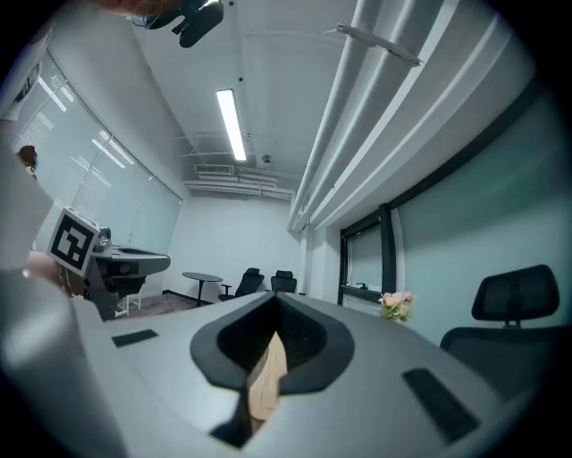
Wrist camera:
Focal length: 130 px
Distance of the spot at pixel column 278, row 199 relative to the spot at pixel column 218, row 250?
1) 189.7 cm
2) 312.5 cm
1) 189.7 cm
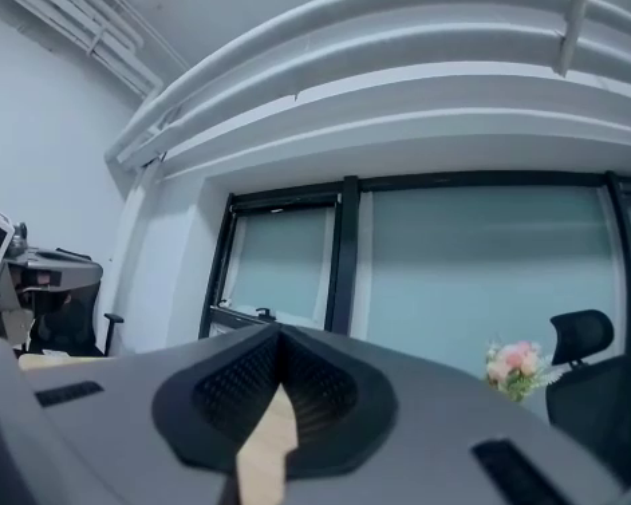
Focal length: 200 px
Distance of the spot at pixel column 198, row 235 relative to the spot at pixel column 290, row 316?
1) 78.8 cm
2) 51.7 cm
1) 78.8 cm
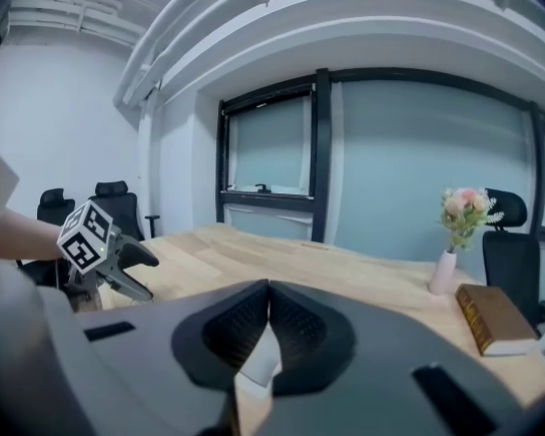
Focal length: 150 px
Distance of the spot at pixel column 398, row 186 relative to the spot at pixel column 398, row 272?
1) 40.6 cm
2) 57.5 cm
2) 57.5 cm
